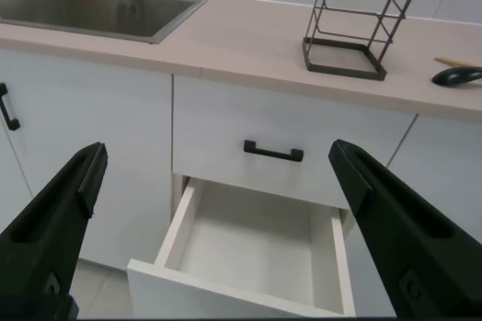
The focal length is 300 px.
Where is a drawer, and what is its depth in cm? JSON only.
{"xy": [251, 260], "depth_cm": 67.8}
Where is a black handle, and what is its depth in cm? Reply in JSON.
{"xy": [0, 88], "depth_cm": 58.2}
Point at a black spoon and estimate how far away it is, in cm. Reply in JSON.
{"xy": [460, 74], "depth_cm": 45.6}
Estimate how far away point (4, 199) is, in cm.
81.9
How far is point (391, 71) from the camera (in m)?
0.504
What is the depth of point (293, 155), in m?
0.511
